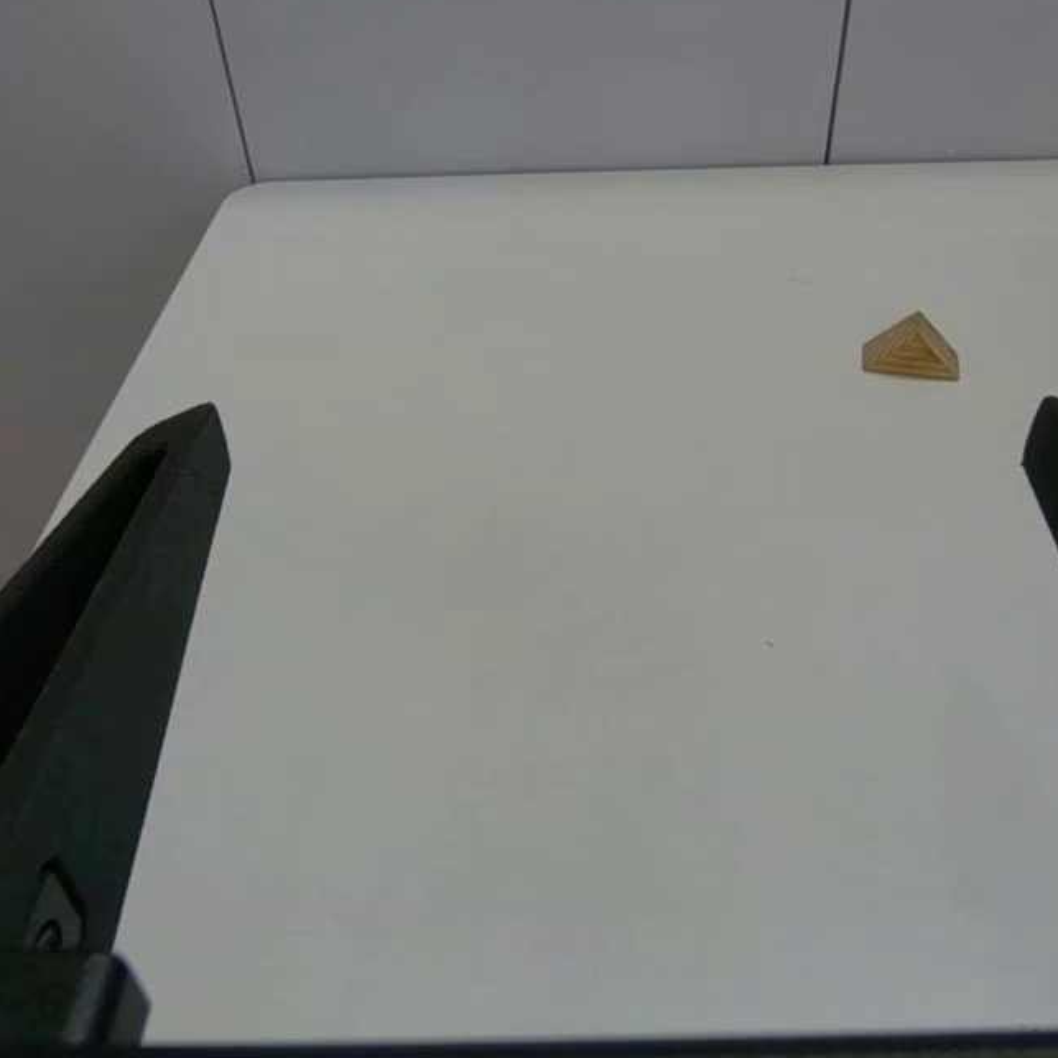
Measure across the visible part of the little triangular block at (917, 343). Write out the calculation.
Real size: about 4.1 cm
Opposite edges: (870, 339), (952, 347)
Apparent size = sqrt((952 - 870)^2 + (347 - 339)^2) = 82 px
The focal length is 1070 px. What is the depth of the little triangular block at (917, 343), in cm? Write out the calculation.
Distance = focal length * real size / apparent size = 1070 * 4.1 / 82 = 53.5 cm
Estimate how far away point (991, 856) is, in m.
0.34
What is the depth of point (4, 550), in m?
1.01
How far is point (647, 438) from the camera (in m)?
0.51
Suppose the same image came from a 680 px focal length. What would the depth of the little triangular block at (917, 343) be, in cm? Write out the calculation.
Distance = focal length * real size / apparent size = 680 * 4.1 / 82 = 34.0 cm
